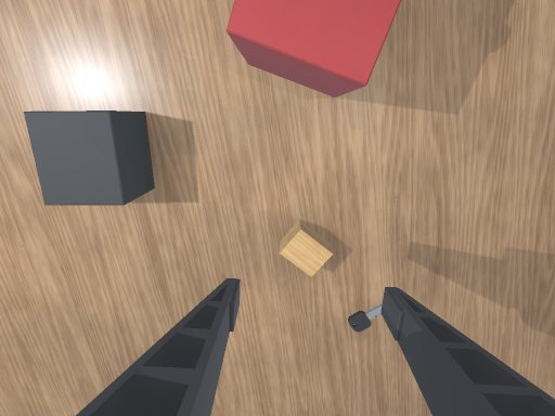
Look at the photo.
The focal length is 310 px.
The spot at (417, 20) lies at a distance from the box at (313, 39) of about 13.2 cm.
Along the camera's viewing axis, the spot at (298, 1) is 13.8 cm out.
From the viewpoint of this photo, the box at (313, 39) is 14.2 cm away.
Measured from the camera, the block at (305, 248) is 24.9 cm away.
